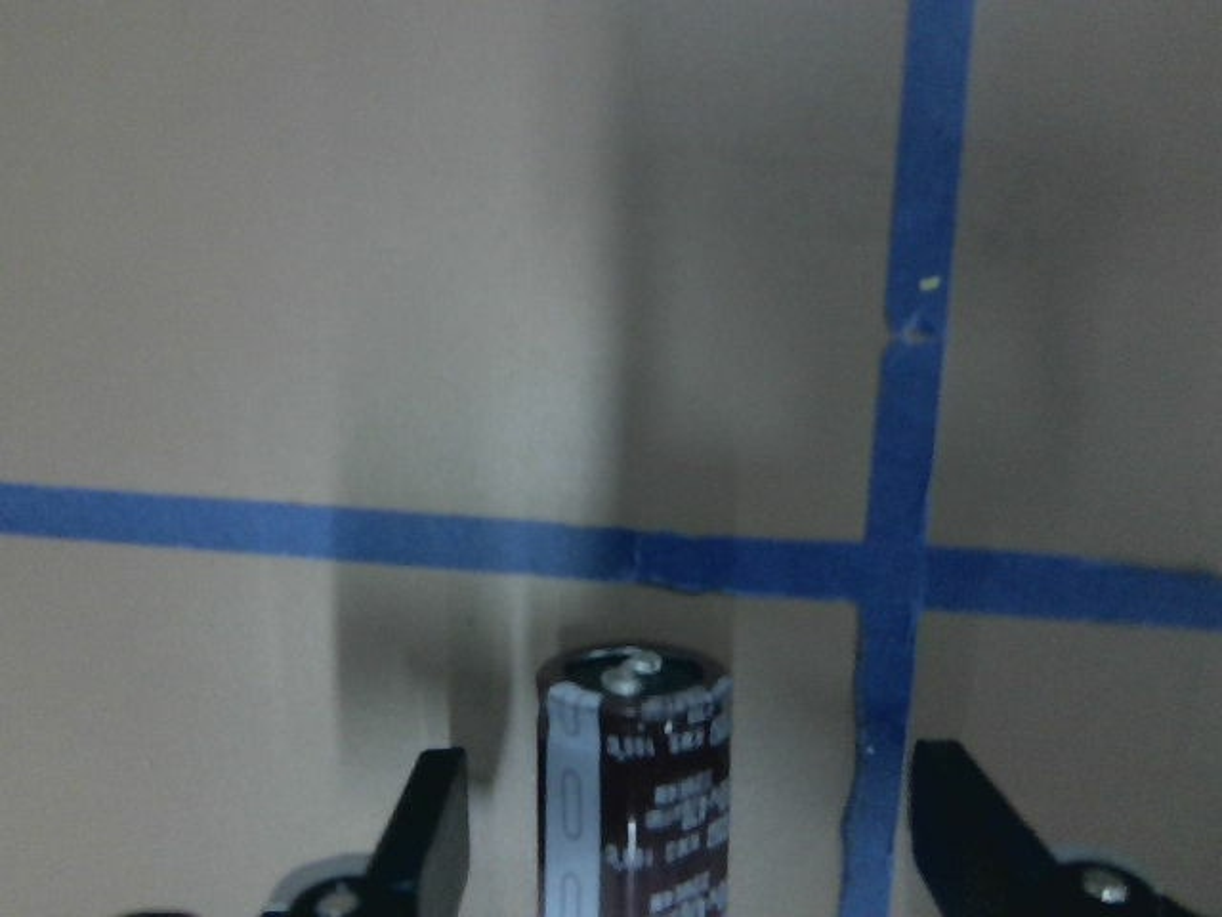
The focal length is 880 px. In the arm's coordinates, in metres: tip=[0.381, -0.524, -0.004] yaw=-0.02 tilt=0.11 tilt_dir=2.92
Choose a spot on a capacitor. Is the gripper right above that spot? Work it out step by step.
Capacitor: at (634, 715)
Spot straight below the gripper: (684, 778)
Error right in the picture ≈ -0.006 m
Error up in the picture ≈ 0.023 m
Picture right, in the arm's axes = (cos(yaw), sin(yaw)) = (cos(-0.02), sin(-0.02)) = (1.000, -0.020)
Picture up, in the arm's axes = (-sin(yaw), cos(yaw)) = (0.020, 1.000)
Move = error right · picture right + error up · picture up = -0.006 · (1.000, -0.020) + 0.023 · (0.020, 1.000) = (-0.006, 0.023) m
Goal = tip + move = (0.381, -0.524) + (-0.006, 0.023) = (0.375, -0.501) m
Length of the move = √((-0.006)² + 0.023²) = 0.024 m
Lined up (within 0.02 m)? 0.024 ≥ 0.02, so no
